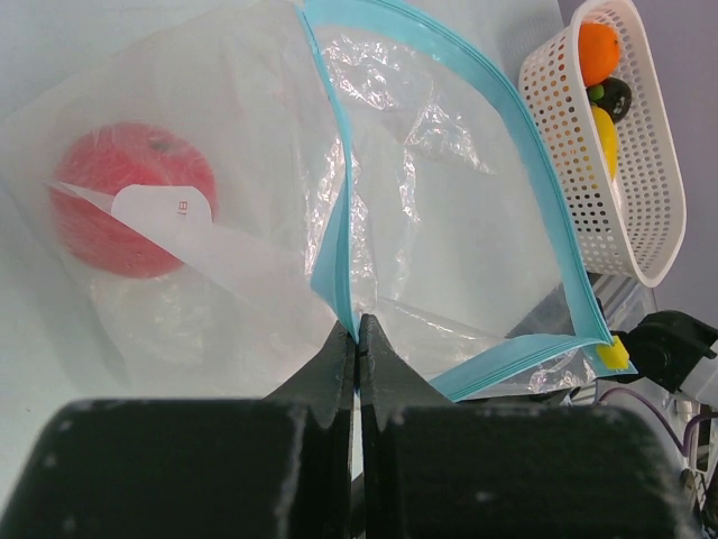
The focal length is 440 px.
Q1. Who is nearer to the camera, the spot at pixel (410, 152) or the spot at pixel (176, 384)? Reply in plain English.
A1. The spot at pixel (176, 384) is the nearer one.

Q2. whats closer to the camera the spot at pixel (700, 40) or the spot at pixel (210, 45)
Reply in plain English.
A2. It looks like the spot at pixel (210, 45) is nearer.

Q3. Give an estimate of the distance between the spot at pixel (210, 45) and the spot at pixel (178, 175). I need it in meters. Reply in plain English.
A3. Looks like 0.100m.

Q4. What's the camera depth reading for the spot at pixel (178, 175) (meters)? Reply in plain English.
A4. Roughly 0.269m.

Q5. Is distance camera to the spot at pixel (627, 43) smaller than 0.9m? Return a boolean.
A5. True

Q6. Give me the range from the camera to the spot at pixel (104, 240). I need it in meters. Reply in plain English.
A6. 0.248m from the camera.

